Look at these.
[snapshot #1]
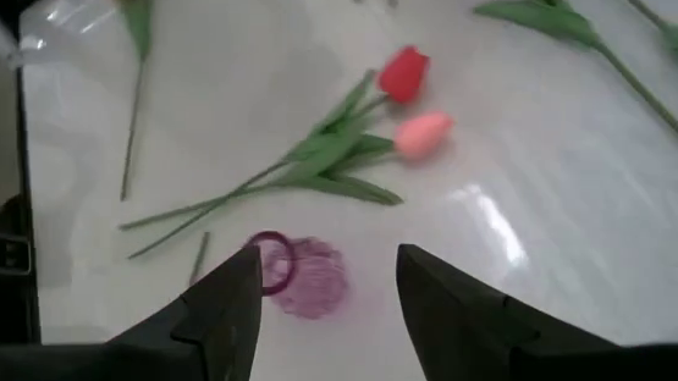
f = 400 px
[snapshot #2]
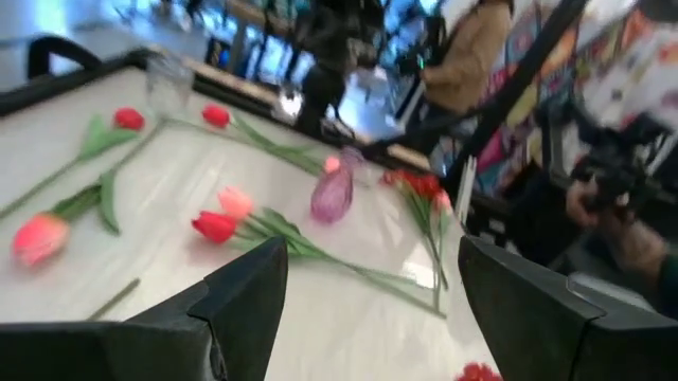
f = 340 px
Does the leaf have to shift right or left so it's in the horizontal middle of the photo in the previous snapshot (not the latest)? left
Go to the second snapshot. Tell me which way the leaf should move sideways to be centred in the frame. right
